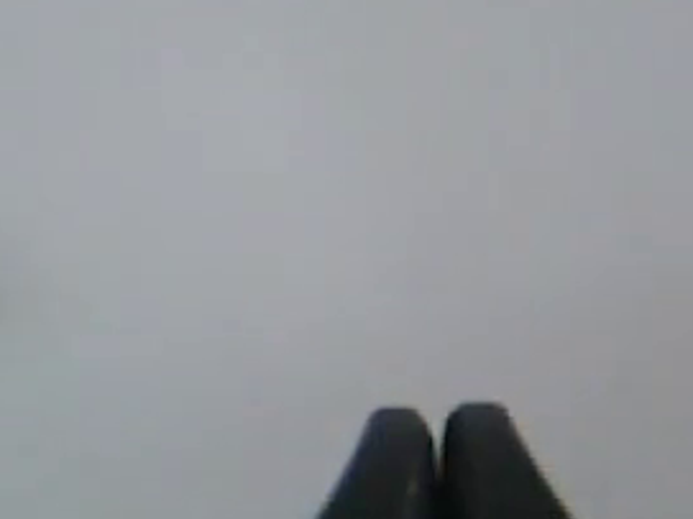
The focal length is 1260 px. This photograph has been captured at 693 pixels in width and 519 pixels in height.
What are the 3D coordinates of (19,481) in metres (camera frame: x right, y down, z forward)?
(-0.160, 0.108, 0.648)

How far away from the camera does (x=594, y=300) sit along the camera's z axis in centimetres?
61.9

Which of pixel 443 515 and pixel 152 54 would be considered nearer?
pixel 443 515

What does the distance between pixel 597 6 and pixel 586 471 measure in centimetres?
24.3

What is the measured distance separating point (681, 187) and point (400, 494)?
0.53m

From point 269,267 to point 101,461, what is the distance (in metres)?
0.13

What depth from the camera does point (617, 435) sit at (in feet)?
2.12

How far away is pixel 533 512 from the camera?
0.315 ft

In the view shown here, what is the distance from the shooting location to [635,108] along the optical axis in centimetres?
58.3

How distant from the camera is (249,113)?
22.78 inches

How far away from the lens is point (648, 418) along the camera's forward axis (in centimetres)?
64.3

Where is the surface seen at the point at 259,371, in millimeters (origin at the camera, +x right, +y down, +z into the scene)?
(-42, 55, 629)

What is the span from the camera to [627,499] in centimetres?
66.0

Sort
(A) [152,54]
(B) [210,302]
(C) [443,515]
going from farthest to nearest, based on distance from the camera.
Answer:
(B) [210,302]
(A) [152,54]
(C) [443,515]

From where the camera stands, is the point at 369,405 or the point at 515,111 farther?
the point at 369,405

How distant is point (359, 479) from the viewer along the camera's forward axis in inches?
4.01

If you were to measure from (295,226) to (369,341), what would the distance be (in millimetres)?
70

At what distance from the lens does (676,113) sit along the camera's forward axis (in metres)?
0.58

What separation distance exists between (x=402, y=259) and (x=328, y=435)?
10.1 centimetres

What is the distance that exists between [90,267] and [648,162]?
26.9 cm

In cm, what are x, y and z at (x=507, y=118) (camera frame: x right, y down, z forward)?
(7.5, -6.6, 58.3)

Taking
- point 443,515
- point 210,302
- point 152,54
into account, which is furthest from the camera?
point 210,302
